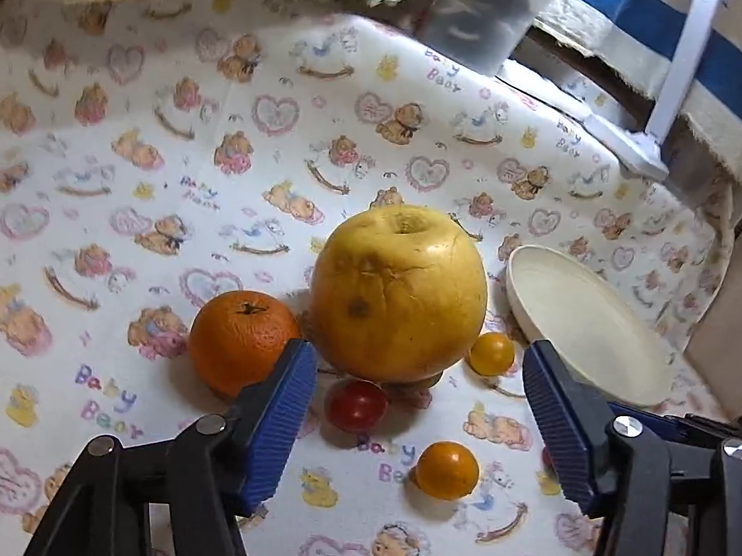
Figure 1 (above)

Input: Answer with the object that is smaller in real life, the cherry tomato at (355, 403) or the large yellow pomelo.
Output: the cherry tomato
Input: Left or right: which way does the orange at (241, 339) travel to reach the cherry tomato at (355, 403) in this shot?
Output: right
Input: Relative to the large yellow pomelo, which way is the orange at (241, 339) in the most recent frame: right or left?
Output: left
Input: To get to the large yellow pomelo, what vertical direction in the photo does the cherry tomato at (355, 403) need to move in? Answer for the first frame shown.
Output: up
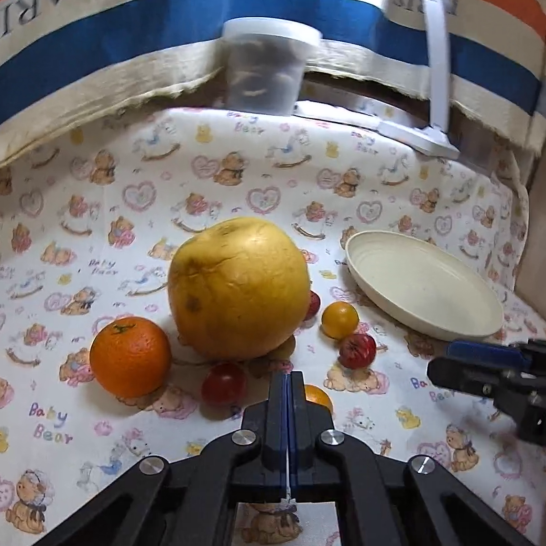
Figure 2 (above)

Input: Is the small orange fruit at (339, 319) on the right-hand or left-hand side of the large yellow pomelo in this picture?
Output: right
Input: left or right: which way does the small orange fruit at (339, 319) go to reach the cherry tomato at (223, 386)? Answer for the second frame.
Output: left
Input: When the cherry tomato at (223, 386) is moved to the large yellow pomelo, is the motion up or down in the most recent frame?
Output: up
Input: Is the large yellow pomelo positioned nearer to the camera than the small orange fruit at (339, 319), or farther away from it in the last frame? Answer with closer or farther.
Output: closer
